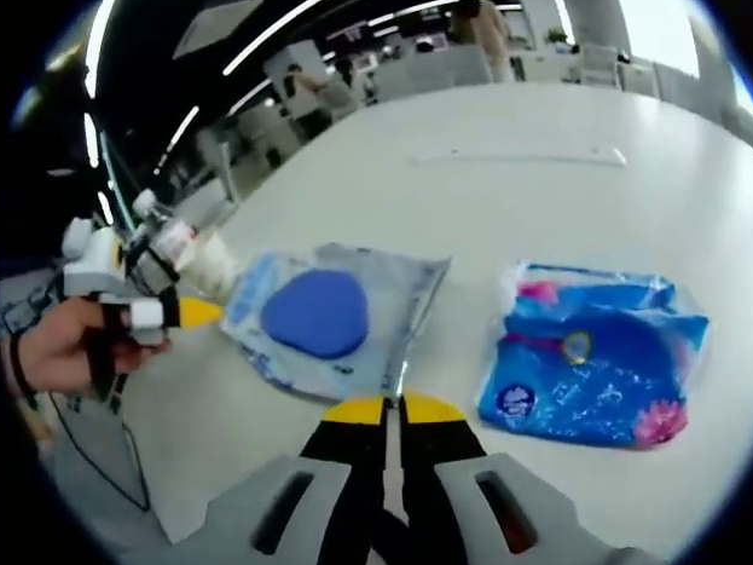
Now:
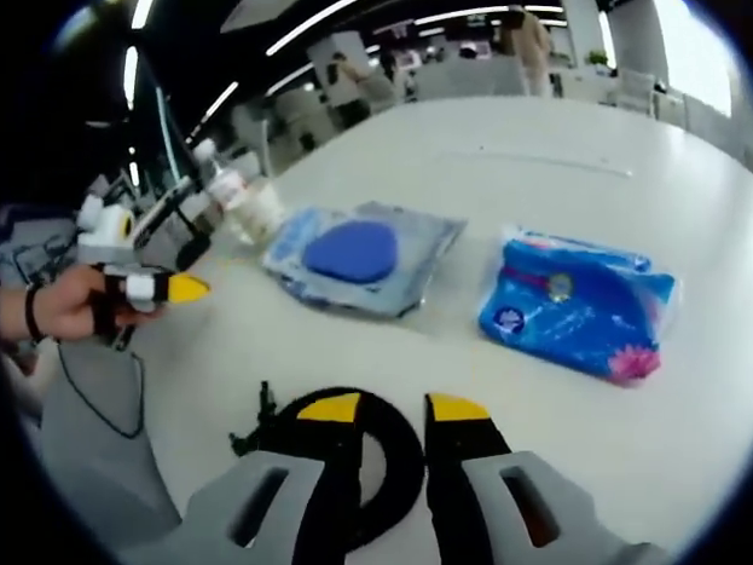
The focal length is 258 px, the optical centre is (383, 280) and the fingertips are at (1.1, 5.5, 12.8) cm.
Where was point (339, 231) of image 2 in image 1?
[298, 285]
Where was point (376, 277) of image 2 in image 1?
[345, 351]
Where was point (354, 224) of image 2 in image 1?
[315, 274]
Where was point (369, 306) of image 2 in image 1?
[341, 395]
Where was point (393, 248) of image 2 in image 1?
[362, 308]
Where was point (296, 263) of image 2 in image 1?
[255, 328]
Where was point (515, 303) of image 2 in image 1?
[522, 377]
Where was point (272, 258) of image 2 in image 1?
[229, 321]
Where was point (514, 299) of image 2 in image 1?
[520, 372]
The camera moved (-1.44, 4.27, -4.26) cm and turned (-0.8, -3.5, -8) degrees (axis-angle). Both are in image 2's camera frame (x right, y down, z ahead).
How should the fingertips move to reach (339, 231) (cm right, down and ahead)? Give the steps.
Same point in image 1: (298, 285)
Lens distortion: small
With the camera's turn undone = (298, 285) rotated by (0.8, 3.5, 8) degrees = (315, 271)
Parallax in y = 271 - 231 = 40 px
Pixels from centre = 271 - 280 = -9 px
Depth = (focal length · move down - pixels from centre · move ahead) / parallax = (258 · 4.27 - (-9) · (-4.26)) / 40 = (1101.66 - 38.34) / 40 = 1063.32 / 40 = 26.6 cm
Right of the camera ≈ -4.7 cm
Down from the camera ≈ -5.2 cm
Offset = (right, down, depth) - fingertips = (-4.7, -5.2, 26.6) - (1.1, 5.5, 12.8) = (-5.8, -10.7, 13.8) cm
Between the fingers? no
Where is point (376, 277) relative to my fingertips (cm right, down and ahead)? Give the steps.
Same point in image 1: (345, 351)
Lens distortion: small
With the camera's turn undone = (345, 351) rotated by (0.8, 3.5, 8) degrees = (352, 342)
Parallax in y = 342 - 277 = 65 px
Pixels from centre = 342 - 280 = 62 px
Depth = (focal length · move down - pixels from centre · move ahead) / parallax = (258 · 4.27 - 62 · (-4.26)) / 65 = (1101.66 - (-264.12)) / 65 = 1365.78 / 65 = 21.0 cm
Right of the camera = (x - centre x) · depth / focal length = (376 - 383) · 21.0 / 258 = -0.6 cm
Down from the camera = (y - centre y) · depth / focal length = (277 - 280) · 21.0 / 258 = -0.2 cm
Offset = (right, down, depth) - fingertips = (-0.6, -0.2, 21.0) - (1.1, 5.5, 12.8) = (-1.7, -5.7, 8.2) cm
Between the fingers? no
